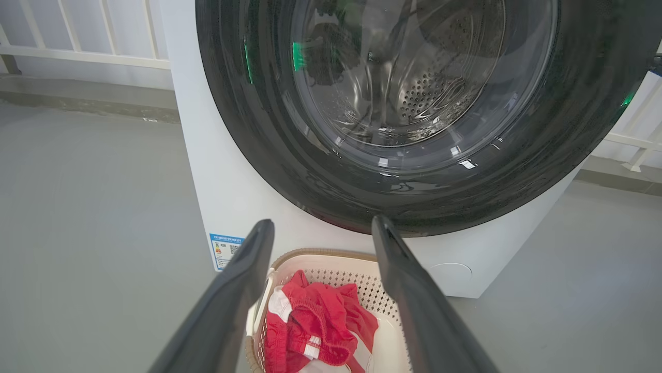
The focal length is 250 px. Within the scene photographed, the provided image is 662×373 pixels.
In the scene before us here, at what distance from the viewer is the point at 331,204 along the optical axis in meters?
0.368

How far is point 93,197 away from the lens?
0.672m

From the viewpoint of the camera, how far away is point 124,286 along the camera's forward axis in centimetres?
48.9

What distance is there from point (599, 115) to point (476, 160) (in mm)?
134

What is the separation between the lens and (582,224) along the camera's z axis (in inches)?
33.84

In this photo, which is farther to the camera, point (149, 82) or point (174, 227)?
point (149, 82)

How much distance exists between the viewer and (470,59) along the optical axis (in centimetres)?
31.4

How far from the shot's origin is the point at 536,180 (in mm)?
317

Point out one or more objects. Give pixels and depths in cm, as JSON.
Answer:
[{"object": "washing machine", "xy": [223, 197], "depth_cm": 41.6}]

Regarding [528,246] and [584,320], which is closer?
[584,320]

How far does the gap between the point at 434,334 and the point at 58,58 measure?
162.2 centimetres

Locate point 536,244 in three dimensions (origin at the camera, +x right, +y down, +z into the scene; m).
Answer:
(0.620, 0.195, 0.746)

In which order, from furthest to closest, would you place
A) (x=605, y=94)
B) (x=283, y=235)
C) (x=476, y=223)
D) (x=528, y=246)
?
(x=528, y=246) → (x=283, y=235) → (x=476, y=223) → (x=605, y=94)

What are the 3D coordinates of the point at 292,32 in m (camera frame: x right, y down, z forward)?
(-0.040, -0.164, 0.285)

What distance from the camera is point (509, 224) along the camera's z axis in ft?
1.372

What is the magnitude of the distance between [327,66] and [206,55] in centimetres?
14.1

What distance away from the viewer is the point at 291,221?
44.0 centimetres

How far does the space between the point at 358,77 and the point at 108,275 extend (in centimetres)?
60.4
